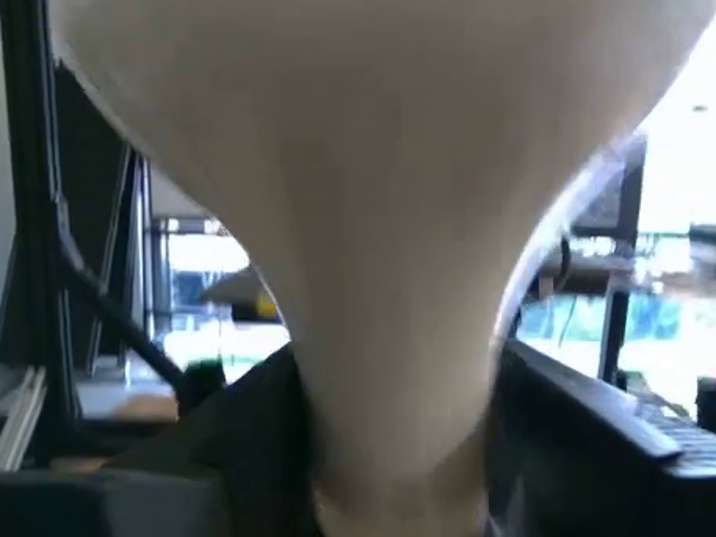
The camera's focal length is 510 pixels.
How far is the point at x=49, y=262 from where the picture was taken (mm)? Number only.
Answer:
538
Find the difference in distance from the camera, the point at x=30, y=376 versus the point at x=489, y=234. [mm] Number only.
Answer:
489
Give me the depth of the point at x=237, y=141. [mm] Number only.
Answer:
65
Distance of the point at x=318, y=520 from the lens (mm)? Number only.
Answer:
91
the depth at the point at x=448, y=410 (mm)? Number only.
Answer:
80
